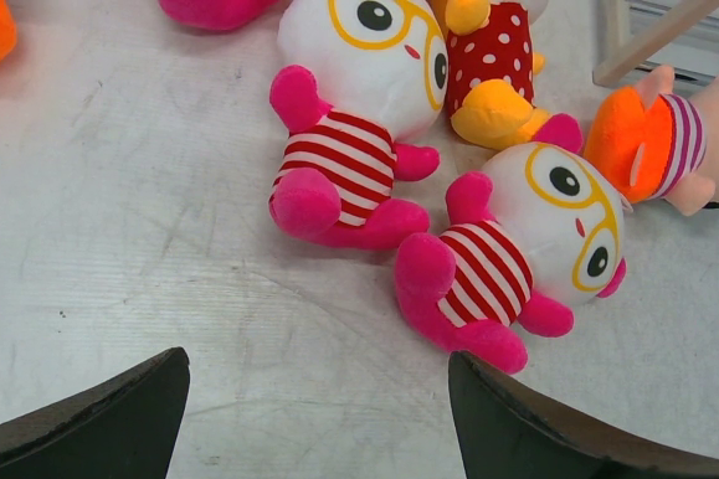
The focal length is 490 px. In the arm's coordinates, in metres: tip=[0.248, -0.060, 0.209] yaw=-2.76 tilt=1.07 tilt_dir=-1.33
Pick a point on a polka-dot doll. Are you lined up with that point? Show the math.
Polka-dot doll: pixel (494, 62)
Spot straight below the gripper: (261, 373)
Error right in the picture ≈ 0.141 m
Error up in the picture ≈ 0.209 m
Picture right, in the arm's axes = (cos(yaw), sin(yaw)) = (cos(-2.76), sin(-2.76)) = (-0.928, -0.372)
Picture up, in the arm's axes = (-sin(yaw), cos(yaw)) = (0.372, -0.928)
Move = error right × picture right + error up × picture up = 0.141 × (-0.928, -0.372) + 0.209 × (0.372, -0.928) = (-0.053, -0.246) m
Target = tip + move = (0.248, -0.060) + (-0.053, -0.246) = (0.195, -0.306) m
Length of the move = √((-0.053)² + (-0.246)²) = 0.252 m
Lined up (within 0.02 m)? 0.252 ≥ 0.02, so no
